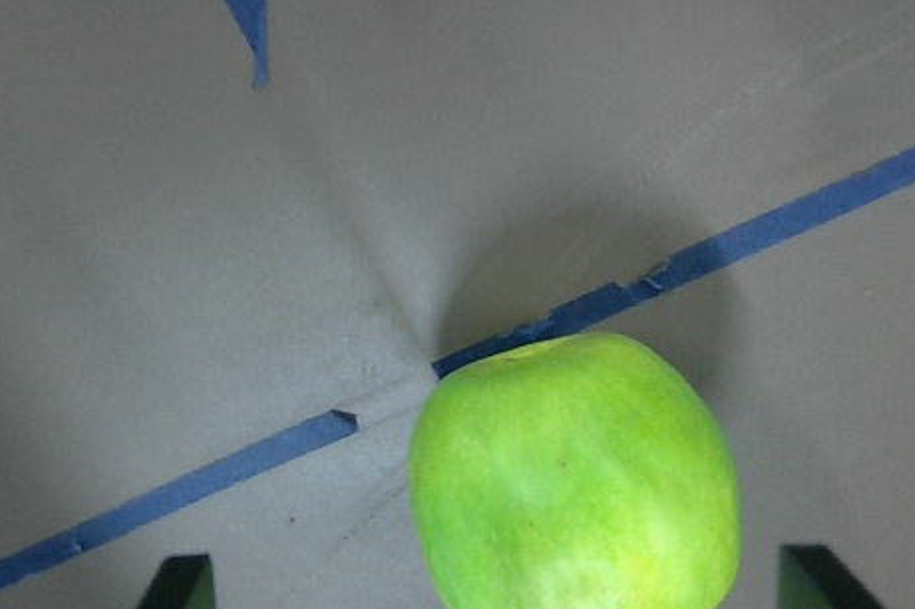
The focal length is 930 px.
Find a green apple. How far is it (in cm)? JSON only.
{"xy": [573, 494], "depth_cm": 21.0}
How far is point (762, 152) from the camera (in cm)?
24.6
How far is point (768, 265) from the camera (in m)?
0.256
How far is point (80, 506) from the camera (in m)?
0.294
